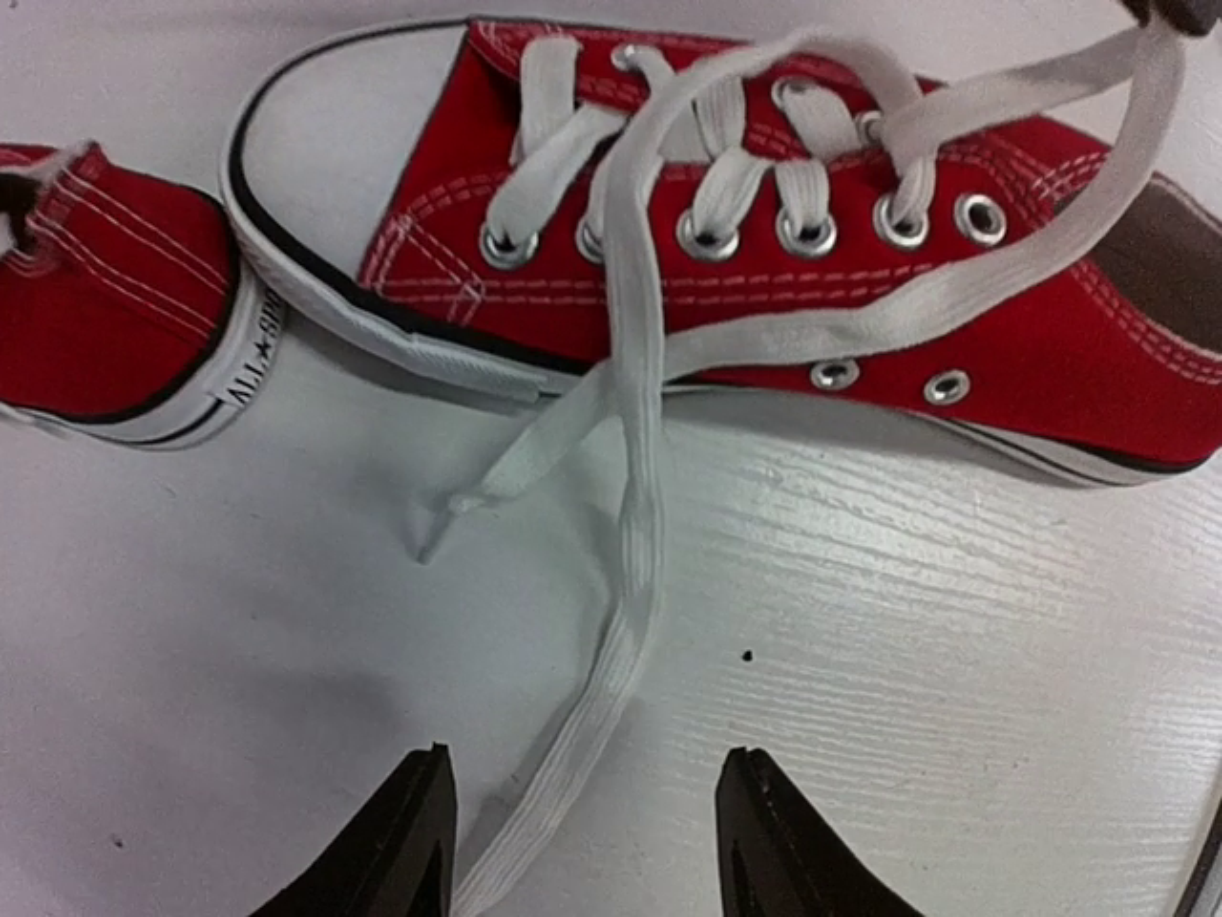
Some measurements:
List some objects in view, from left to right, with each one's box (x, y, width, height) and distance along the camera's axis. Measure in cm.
red canvas sneaker: [0, 143, 283, 306]; 9.9 cm
red canvas sneaker: [221, 13, 1001, 902]; 9.7 cm

